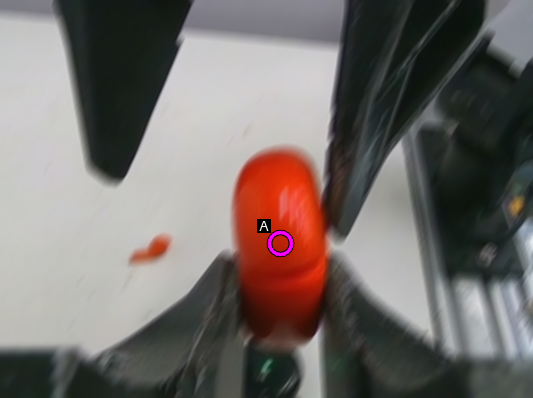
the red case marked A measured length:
4.9 centimeters
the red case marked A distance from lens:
11.3 centimeters
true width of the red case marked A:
2.1 centimeters
